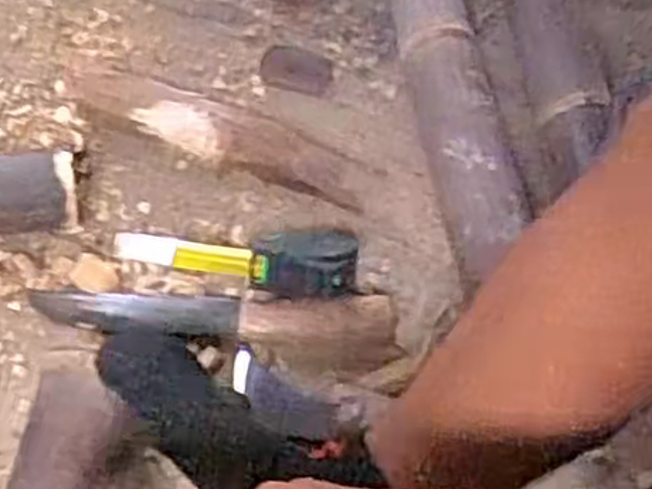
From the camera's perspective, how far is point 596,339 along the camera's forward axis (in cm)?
51.5

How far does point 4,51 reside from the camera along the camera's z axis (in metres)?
0.876

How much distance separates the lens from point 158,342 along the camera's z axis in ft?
2.458

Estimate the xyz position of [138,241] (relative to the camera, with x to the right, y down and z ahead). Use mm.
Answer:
(-162, -3, 786)

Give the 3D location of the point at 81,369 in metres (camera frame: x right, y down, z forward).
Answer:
(-0.158, 0.079, 0.595)

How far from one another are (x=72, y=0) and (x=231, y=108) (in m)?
0.218

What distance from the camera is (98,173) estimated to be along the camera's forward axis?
2.721ft

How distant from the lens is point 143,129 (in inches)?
32.68

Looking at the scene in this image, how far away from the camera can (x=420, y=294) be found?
0.829 meters

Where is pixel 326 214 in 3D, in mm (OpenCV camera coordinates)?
(-4, -27, 833)

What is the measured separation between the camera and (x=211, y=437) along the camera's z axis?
2.036 ft

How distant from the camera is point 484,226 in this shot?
789mm

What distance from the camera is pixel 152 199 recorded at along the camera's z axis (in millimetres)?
828
